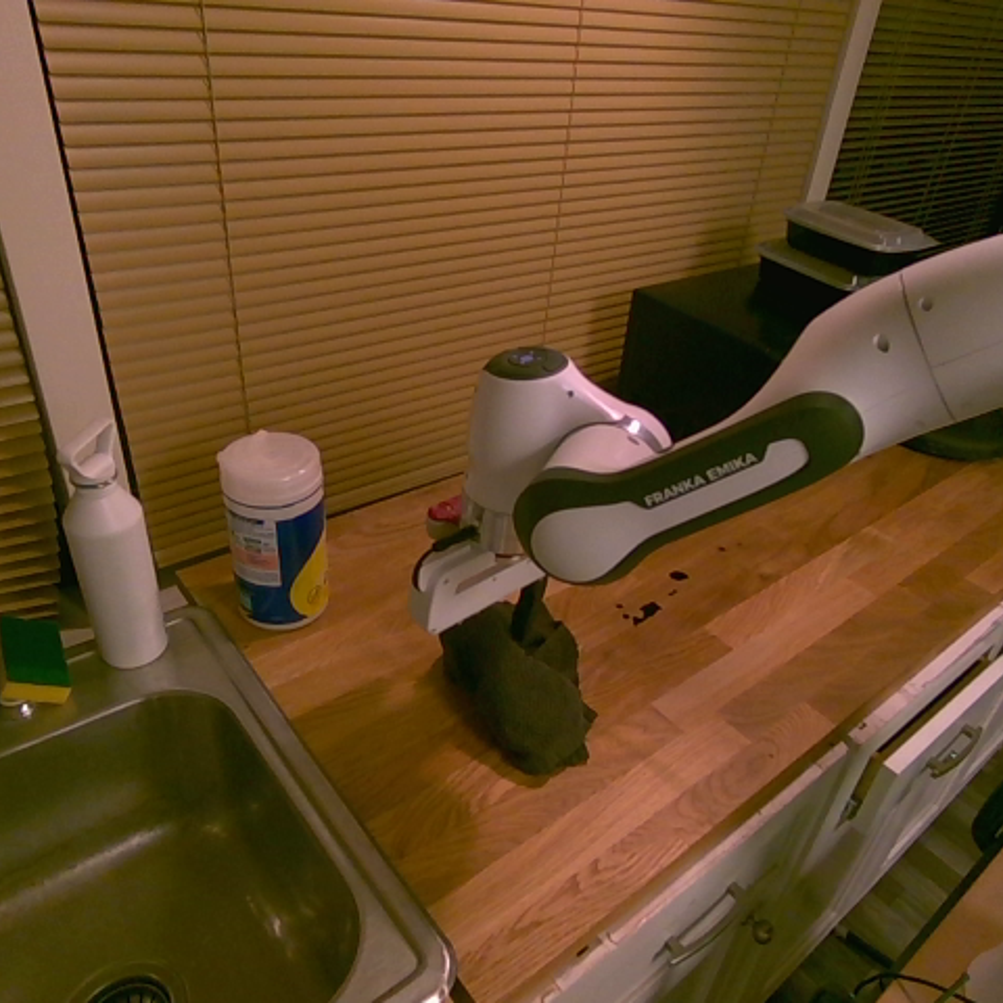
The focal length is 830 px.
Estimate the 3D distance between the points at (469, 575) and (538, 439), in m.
0.15
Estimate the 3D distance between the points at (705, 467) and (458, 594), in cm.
29.0
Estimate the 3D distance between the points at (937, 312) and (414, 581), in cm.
46.8
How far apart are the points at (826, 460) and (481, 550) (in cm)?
32.5
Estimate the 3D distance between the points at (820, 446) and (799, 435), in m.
0.01
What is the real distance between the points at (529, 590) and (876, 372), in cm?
43.1
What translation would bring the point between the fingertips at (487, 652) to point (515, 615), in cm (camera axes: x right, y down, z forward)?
2.9, -3.9, 1.0
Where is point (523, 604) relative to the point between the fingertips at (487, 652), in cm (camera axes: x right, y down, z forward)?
3.8, -5.3, -0.9
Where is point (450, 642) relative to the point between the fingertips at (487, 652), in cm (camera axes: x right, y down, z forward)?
-3.7, -2.1, -6.0
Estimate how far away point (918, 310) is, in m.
0.52
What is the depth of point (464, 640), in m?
0.83
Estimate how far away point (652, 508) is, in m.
0.59
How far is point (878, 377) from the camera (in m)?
0.54
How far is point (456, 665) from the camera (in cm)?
85.1
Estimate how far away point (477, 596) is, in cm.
78.9
